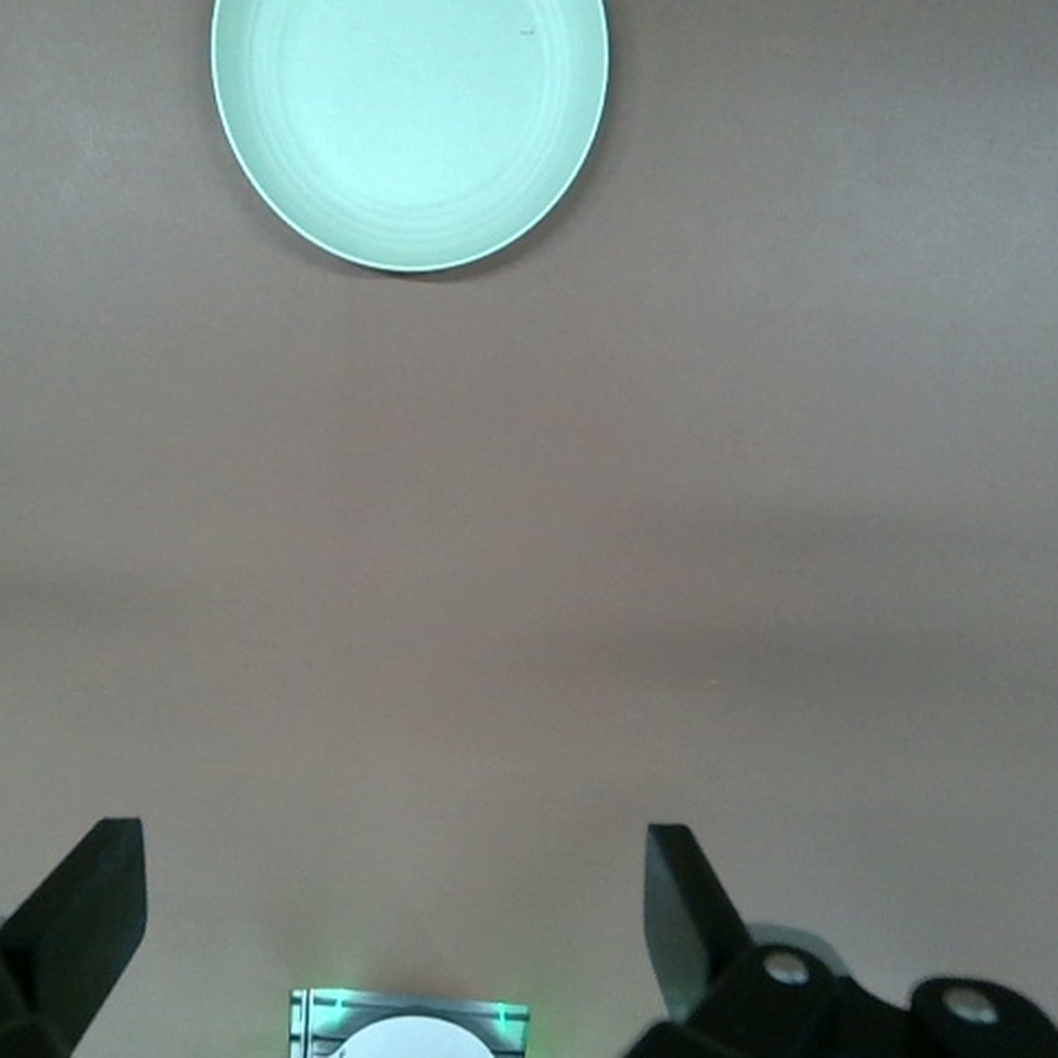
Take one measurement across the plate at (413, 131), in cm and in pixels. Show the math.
Physical span ≈ 21.6 cm
Edges: (228, 135), (594, 135)
Span in the image = 594 − 228 = 366 px
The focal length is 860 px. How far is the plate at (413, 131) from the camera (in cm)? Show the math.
Depth = focal length × physical span / span in the image = 860 × 21.6 / 366 = 50.8 cm
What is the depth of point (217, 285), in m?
0.54
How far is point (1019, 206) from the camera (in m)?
0.52
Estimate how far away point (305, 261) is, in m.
0.54
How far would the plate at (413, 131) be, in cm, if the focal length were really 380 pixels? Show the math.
Depth = focal length × physical span / span in the image = 380 × 21.6 / 366 = 22.4 cm
